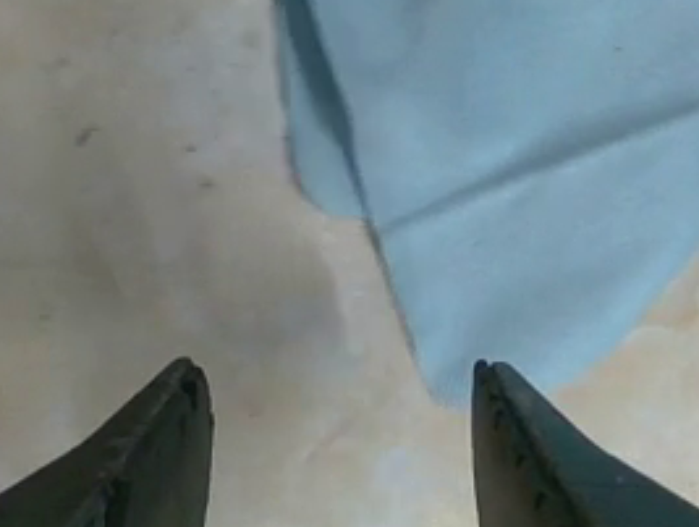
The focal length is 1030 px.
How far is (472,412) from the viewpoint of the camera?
170 millimetres

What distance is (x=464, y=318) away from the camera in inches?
7.12

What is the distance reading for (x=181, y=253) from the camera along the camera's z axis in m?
0.158

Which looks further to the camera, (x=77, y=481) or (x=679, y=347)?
(x=679, y=347)

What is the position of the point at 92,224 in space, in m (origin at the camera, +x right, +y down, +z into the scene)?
(-0.038, -0.006, 0.152)

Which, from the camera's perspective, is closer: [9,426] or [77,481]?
[77,481]

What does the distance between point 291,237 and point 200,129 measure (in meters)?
0.023

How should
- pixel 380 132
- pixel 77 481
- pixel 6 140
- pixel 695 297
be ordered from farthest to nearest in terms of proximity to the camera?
pixel 695 297, pixel 380 132, pixel 6 140, pixel 77 481

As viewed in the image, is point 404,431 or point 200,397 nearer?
point 200,397

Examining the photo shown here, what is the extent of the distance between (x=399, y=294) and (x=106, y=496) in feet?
0.284

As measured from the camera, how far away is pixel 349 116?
0.529 feet

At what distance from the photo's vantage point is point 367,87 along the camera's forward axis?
6.32 inches

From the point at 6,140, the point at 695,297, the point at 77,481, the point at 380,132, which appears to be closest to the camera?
the point at 77,481

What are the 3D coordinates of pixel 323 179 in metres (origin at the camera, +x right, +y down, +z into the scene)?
(-0.004, -0.013, 0.164)

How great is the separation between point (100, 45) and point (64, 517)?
78 millimetres

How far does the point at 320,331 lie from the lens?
171 millimetres

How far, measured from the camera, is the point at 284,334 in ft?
0.554

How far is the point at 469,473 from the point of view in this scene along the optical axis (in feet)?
0.627

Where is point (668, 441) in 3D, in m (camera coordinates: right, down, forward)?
(0.065, 0.036, 0.208)

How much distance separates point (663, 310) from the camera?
19.9 centimetres

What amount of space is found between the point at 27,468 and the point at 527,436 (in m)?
0.083

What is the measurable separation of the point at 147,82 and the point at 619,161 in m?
0.084
